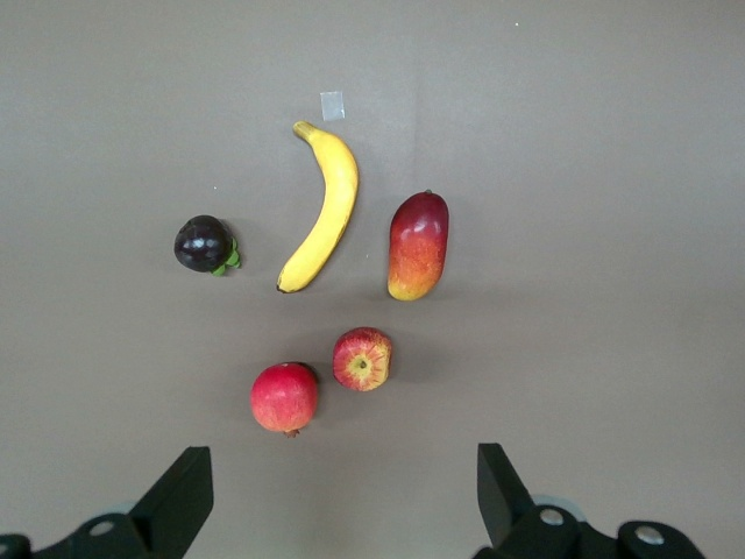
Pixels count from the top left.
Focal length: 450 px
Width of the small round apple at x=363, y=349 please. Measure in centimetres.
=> 6.3 centimetres.
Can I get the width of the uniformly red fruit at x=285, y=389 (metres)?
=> 0.076 metres.
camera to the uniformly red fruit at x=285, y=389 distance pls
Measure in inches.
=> 19.8 inches.
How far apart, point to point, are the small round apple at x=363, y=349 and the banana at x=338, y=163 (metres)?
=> 0.204 metres.
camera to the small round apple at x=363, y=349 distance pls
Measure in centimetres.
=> 49.8 centimetres.
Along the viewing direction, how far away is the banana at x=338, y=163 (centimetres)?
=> 48.3 centimetres.
